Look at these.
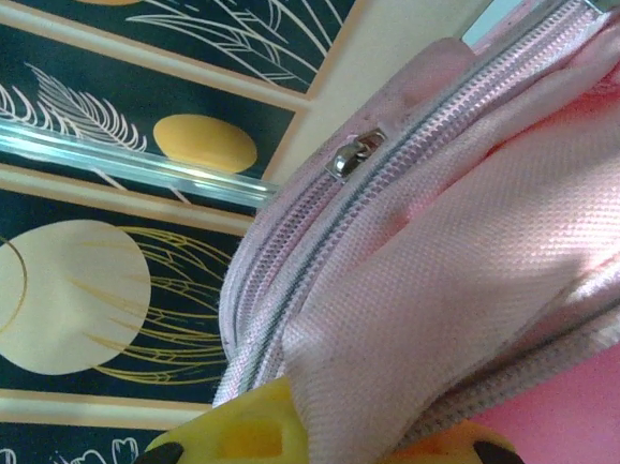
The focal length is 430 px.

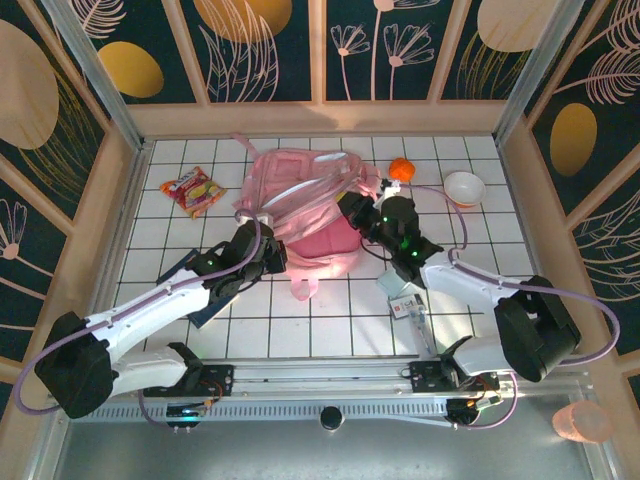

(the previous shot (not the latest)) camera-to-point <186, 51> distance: 56.5 cm
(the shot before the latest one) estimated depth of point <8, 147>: 72.0 cm
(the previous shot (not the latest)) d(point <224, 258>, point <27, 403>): 37.1 cm
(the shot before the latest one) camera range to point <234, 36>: 53.7 cm
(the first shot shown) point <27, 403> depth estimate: 60.7 cm
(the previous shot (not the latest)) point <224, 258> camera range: 79.5 cm
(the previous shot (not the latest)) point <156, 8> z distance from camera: 50.7 cm
